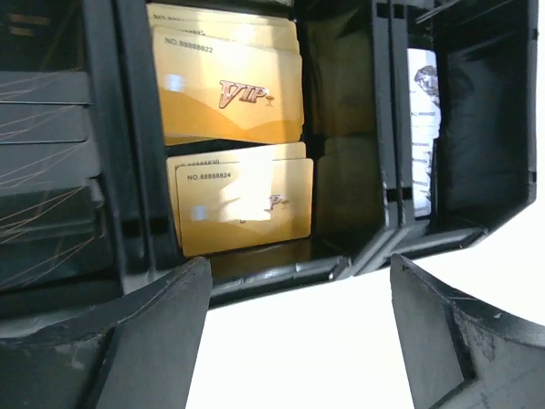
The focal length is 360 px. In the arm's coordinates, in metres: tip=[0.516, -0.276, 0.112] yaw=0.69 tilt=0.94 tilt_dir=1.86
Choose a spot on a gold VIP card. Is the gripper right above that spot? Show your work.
Gold VIP card: pixel (235, 205)
Going straight down, the gripper lands at: (247, 250)
Offset right in the picture ≈ -0.005 m
Offset up in the picture ≈ 0.026 m
Picture right, in the arm's axes = (cos(yaw), sin(yaw)) = (cos(0.69), sin(0.69)) = (0.771, 0.637)
Picture up, in the arm's axes = (-sin(yaw), cos(yaw)) = (-0.637, 0.771)
Move = offset right × picture right + offset up × picture up = -0.005 × (0.771, 0.637) + 0.026 × (-0.637, 0.771) = (-0.020, 0.017) m
Target = tip + move = (0.516, -0.276) + (-0.020, 0.017) = (0.496, -0.259) m
Length of the move = √((-0.020)² + 0.017²) = 0.026 m
Lined up (within 0.02 m)? 0.026 ≥ 0.02, so no
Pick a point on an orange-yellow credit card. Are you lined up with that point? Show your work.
Orange-yellow credit card: pixel (262, 154)
Going straight down, the gripper lands at: (247, 250)
Offset right in the picture ≈ 0.012 m
Offset up in the picture ≈ 0.057 m
Picture right, in the arm's axes = (cos(yaw), sin(yaw)) = (cos(0.69), sin(0.69)) = (0.771, 0.637)
Picture up, in the arm's axes = (-sin(yaw), cos(yaw)) = (-0.637, 0.771)
Move = offset right × picture right + offset up × picture up = 0.012 × (0.771, 0.637) + 0.057 × (-0.637, 0.771) = (-0.027, 0.052) m
Target = tip + move = (0.516, -0.276) + (-0.027, 0.052) = (0.489, -0.224) m
Length of the move = √((-0.027)² + 0.052²) = 0.059 m
Lined up (within 0.02 m)? 0.059 ≥ 0.02, so no
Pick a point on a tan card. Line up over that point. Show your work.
Tan card: pixel (275, 36)
Going straight down, the gripper lands at: (247, 250)
Offset right in the picture ≈ 0.019 m
Offset up in the picture ≈ 0.127 m
Picture right, in the arm's axes = (cos(yaw), sin(yaw)) = (cos(0.69), sin(0.69)) = (0.771, 0.637)
Picture up, in the arm's axes = (-sin(yaw), cos(yaw)) = (-0.637, 0.771)
Move = offset right × picture right + offset up × picture up = 0.019 × (0.771, 0.637) + 0.127 × (-0.637, 0.771) = (-0.066, 0.110) m
Target = tip + move = (0.516, -0.276) + (-0.066, 0.110) = (0.450, -0.166) m
Length of the move = √((-0.066)² + 0.110²) = 0.128 m
Lined up before moving (within 0.02 m)? 0.128 ≥ 0.02, so no
